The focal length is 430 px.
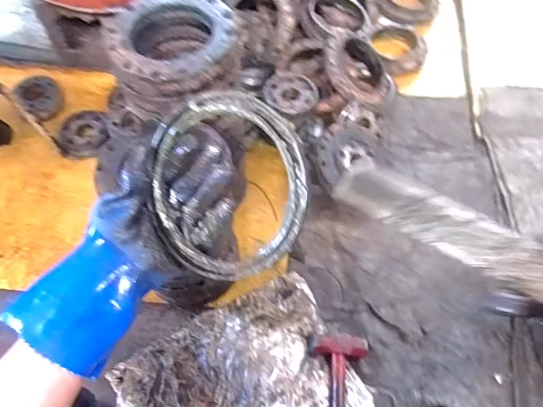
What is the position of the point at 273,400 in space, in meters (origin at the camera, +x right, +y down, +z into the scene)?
(0.005, 0.361, 0.740)

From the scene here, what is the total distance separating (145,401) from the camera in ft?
2.39

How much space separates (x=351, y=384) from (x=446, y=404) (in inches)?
6.95

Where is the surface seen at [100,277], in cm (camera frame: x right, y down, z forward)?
(-14.8, 6.5, 35.9)

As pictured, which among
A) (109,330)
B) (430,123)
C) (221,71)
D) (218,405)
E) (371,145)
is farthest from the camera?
(430,123)

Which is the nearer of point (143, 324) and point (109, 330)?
point (109, 330)

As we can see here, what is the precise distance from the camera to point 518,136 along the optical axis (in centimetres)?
112.6

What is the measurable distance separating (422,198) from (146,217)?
0.803 ft

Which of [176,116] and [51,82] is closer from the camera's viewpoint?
[176,116]

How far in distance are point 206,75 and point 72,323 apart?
1.411 ft

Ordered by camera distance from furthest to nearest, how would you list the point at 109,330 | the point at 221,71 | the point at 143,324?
1. the point at 143,324
2. the point at 221,71
3. the point at 109,330

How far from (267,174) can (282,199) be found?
0.07m

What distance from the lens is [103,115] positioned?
110.3 centimetres

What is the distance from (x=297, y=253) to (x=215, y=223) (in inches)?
21.39

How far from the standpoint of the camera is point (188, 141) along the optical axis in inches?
15.36

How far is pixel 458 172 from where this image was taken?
107.6cm

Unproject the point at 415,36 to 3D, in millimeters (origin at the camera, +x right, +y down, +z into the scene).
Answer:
(413, -468, 1318)

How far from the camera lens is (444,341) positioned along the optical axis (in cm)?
83.8

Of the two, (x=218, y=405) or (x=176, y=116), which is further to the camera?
(x=218, y=405)

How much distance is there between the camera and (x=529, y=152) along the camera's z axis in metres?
1.10

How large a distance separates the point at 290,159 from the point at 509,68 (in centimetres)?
125.5

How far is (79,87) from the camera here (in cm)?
118.4

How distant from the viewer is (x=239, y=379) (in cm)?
76.9
